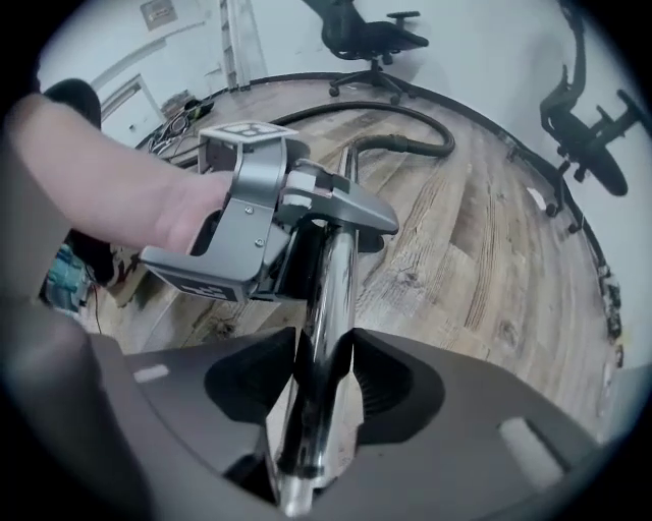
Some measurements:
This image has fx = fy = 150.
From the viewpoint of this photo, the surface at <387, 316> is 23.4 cm away.
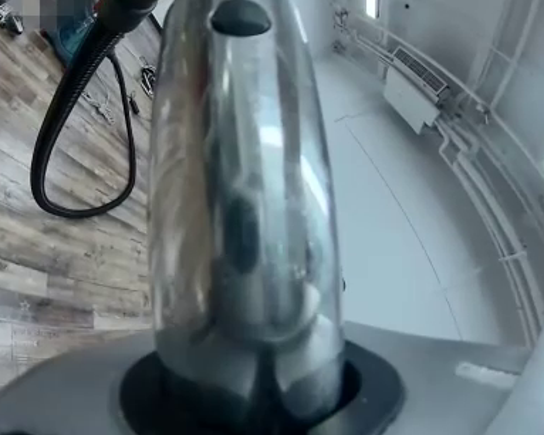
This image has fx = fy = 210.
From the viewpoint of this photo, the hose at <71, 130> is 81.0 cm away.
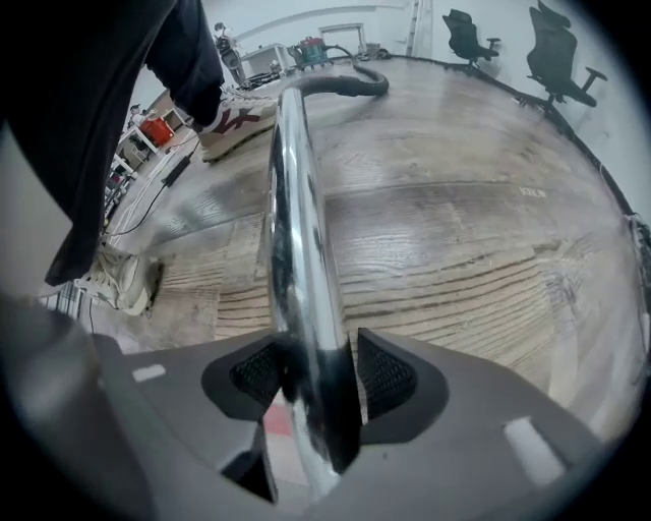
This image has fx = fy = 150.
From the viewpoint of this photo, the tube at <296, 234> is 9.6 cm away.
